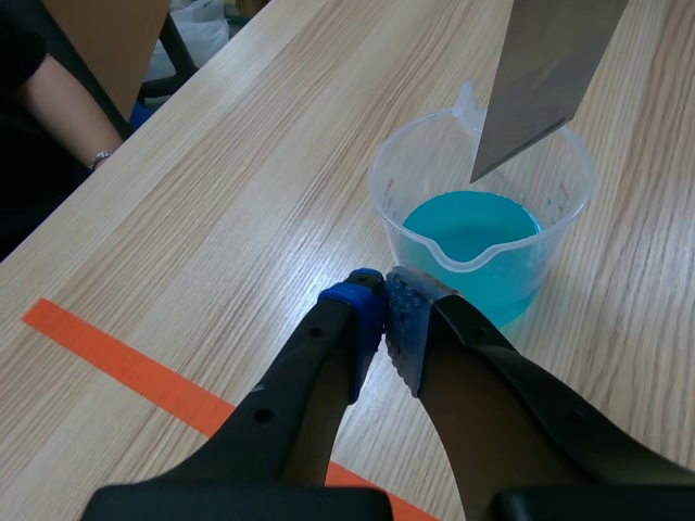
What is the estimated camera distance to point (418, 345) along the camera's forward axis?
10.7 centimetres

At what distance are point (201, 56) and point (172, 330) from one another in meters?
1.643

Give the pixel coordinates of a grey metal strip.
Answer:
(548, 76)

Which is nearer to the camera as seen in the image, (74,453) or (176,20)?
(74,453)

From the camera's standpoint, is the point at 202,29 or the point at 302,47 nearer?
the point at 302,47

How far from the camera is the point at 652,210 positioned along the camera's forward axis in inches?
10.26

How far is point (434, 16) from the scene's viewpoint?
16.64 inches

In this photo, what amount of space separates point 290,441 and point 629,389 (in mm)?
207

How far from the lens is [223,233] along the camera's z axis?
1.014 feet

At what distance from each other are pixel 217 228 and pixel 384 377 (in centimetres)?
16.7

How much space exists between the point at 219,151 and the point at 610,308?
0.310 m

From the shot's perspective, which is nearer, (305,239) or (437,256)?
(437,256)

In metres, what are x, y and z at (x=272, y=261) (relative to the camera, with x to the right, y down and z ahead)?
(-0.053, -0.006, 0.288)

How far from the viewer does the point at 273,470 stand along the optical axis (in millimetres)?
58

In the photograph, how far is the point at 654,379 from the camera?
0.682ft

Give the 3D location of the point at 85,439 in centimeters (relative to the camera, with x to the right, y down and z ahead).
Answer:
(-15.1, 9.7, 24.0)

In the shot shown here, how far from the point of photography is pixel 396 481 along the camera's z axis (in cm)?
20.2

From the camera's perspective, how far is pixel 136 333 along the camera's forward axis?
273 mm
